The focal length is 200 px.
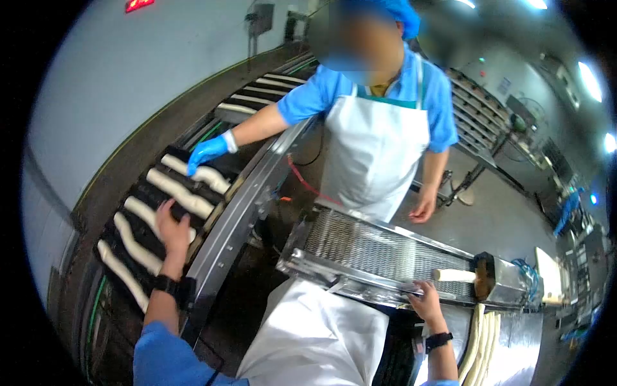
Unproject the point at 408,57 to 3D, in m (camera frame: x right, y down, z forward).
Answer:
(0.262, -0.417, 0.452)

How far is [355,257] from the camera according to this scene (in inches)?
23.22

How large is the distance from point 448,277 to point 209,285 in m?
0.79

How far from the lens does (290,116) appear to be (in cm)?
58.2

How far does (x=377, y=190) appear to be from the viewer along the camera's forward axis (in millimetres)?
740

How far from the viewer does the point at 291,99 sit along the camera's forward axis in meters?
0.57

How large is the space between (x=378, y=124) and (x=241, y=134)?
425mm

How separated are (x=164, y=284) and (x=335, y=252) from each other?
0.49 metres

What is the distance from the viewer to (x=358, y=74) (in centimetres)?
51.2

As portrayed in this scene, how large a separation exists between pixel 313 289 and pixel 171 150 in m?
0.81

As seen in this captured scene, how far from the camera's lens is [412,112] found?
50.1 centimetres

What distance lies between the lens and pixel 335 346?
0.45 meters

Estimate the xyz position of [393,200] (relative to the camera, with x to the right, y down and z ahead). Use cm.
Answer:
(32.7, 2.6, 86.7)

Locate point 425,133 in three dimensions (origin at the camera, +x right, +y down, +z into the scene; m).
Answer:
(0.333, -0.200, 0.559)

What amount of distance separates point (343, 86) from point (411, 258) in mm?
612

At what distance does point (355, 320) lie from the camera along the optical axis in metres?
0.61

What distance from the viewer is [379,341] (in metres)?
0.53

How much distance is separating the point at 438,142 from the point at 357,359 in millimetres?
746
